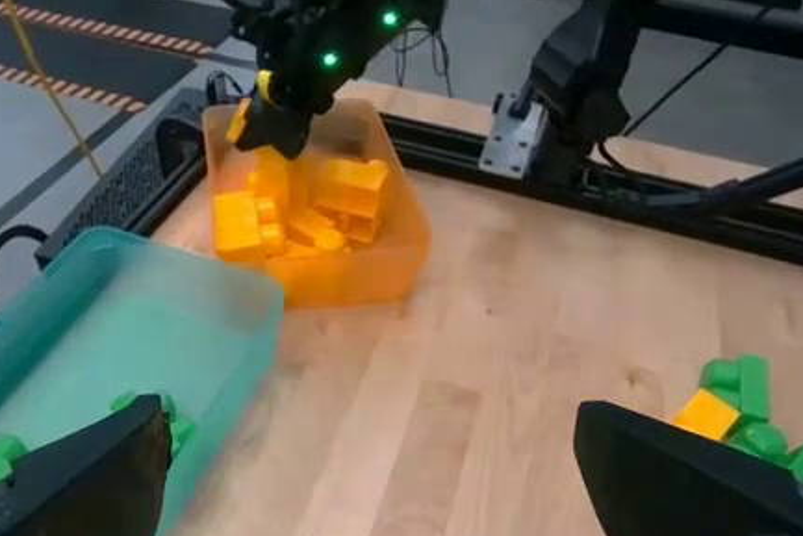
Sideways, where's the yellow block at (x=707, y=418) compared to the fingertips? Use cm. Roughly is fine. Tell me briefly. Estimate: 28 centimetres right.
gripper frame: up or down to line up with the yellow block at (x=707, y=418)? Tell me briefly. Go down.
